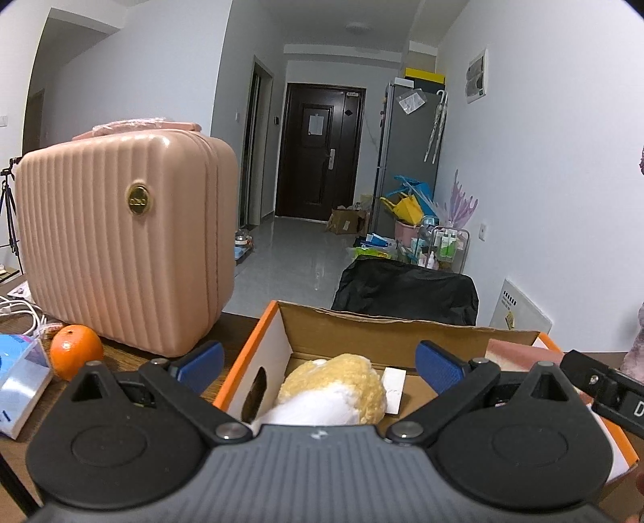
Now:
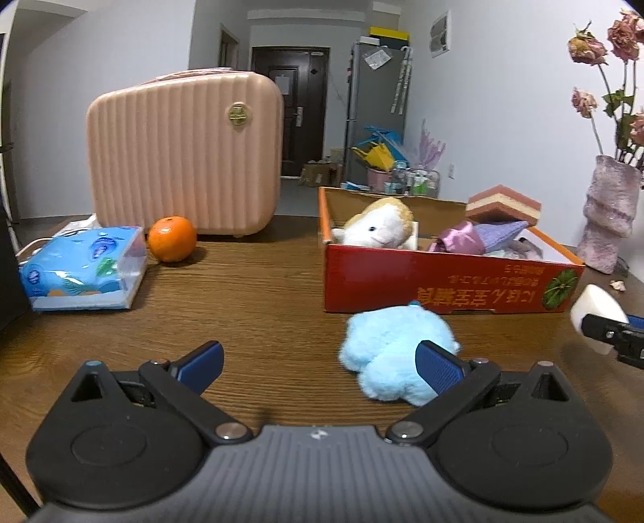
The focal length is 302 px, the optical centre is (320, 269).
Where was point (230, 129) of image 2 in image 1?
[130, 219]
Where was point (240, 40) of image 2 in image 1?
[274, 75]
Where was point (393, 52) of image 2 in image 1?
[428, 96]
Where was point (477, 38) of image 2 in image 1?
[516, 80]
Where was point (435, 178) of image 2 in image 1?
[464, 238]
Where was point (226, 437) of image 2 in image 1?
on the gripper
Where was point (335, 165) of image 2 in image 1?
[363, 213]
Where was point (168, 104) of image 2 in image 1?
[71, 175]
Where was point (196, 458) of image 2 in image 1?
on the gripper
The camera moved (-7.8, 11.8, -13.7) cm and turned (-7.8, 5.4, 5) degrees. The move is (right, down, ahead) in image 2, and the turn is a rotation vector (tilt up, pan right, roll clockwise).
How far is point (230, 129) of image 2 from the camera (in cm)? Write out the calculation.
In image 1: (130, 219)
Lens distortion: too large to triangulate
Depth: about 33.8 cm
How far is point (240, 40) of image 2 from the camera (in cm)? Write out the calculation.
In image 1: (274, 75)
Lens distortion: too large to triangulate
Depth: about 305.9 cm
